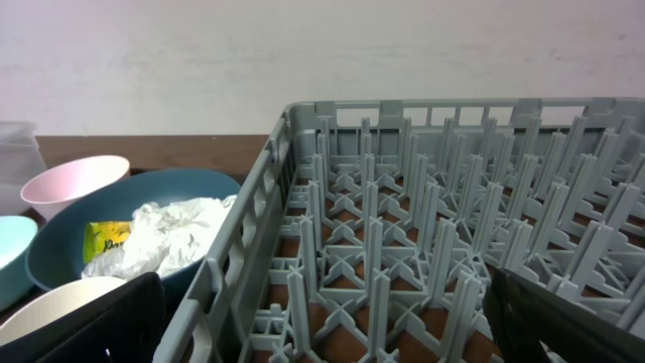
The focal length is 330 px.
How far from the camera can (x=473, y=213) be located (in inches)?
14.59

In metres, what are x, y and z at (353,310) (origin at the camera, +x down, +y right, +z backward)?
(0.109, 0.028, -0.274)

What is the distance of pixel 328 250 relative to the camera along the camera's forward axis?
33.6cm

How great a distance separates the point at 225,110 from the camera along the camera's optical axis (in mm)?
613

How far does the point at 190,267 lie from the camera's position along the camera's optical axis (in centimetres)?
26.8

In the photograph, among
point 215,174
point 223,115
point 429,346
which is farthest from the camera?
point 223,115

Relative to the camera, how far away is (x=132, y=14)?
547 millimetres

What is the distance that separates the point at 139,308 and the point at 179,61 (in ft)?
1.92

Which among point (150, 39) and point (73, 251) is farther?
point (150, 39)

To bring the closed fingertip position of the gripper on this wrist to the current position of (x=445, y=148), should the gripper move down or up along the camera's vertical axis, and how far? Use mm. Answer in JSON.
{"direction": "up", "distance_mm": 77}

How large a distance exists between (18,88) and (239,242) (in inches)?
27.40

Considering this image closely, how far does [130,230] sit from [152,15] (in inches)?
15.28

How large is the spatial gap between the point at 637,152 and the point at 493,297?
507 mm

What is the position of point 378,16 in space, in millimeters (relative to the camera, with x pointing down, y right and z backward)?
(-255, 92, -509)

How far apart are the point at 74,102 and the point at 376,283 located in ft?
2.34

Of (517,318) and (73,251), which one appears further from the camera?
(73,251)

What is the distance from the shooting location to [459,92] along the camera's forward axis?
0.56 meters

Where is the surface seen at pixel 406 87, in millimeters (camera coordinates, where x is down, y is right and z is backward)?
(-159, 149, -559)

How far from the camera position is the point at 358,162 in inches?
19.61

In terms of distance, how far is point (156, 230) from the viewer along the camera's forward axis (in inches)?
13.34

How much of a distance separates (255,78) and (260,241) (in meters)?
0.37

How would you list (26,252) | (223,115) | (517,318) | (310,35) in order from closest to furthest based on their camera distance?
(517,318)
(26,252)
(310,35)
(223,115)

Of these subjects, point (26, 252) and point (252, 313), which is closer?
point (252, 313)

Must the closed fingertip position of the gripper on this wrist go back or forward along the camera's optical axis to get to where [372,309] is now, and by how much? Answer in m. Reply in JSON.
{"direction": "forward", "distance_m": 0.121}

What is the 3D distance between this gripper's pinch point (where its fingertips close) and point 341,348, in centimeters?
18.4

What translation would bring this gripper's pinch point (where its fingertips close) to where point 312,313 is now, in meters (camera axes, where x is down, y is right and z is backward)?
(0.078, -0.005, -0.183)

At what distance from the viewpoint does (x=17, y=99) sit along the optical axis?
65.1 centimetres
